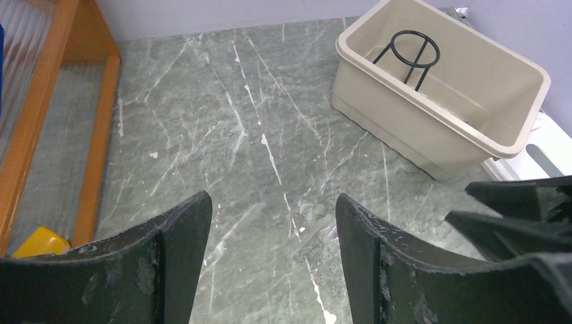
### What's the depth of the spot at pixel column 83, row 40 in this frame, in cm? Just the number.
47.4

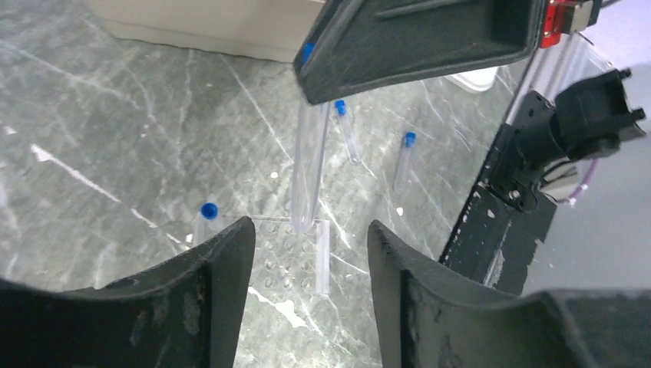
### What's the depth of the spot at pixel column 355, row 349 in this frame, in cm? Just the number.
35.5

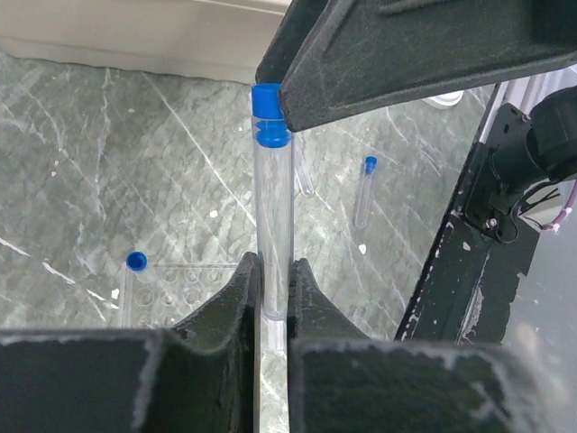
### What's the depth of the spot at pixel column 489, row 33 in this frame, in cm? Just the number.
10.3

